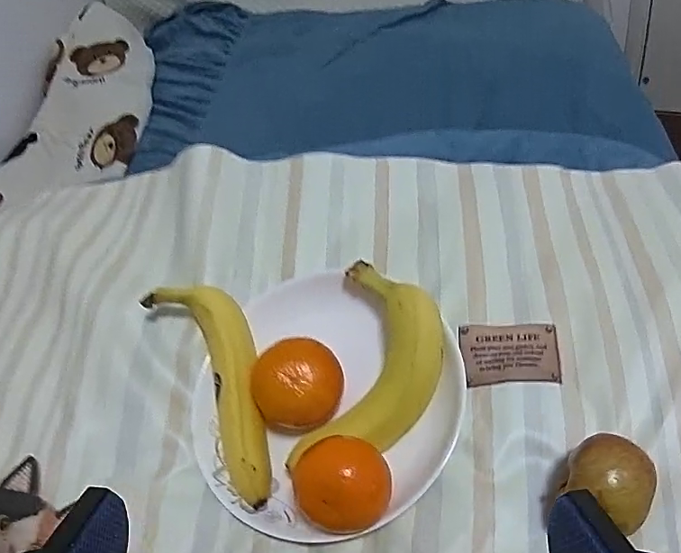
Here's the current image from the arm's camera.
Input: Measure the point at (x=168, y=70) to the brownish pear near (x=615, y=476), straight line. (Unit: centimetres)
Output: 149.6 cm or so.
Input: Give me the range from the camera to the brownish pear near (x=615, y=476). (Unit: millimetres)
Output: The depth is 284 mm.
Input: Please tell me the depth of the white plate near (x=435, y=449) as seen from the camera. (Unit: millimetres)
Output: It's roughly 367 mm from the lens.
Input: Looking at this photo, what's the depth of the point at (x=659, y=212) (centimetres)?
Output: That's 45.2 cm.
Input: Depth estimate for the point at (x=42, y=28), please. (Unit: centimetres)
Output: About 133.6 cm from the camera.
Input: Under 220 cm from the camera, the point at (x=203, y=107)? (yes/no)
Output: yes
